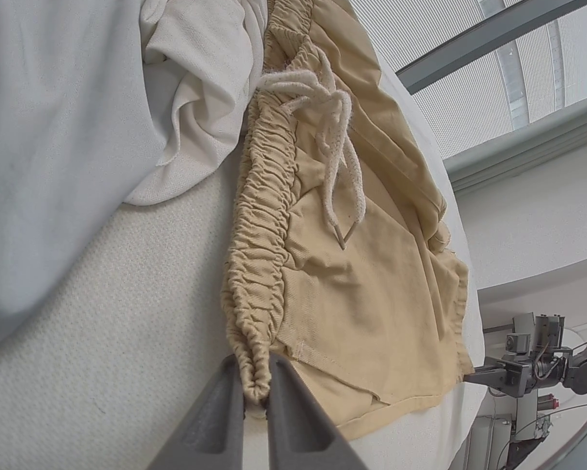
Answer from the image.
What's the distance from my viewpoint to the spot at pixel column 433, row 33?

39 inches

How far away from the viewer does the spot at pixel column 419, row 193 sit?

8 inches

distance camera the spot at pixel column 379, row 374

6 inches

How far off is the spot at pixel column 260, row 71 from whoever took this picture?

5 inches

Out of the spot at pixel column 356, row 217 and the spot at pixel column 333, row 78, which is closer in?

the spot at pixel column 333, row 78

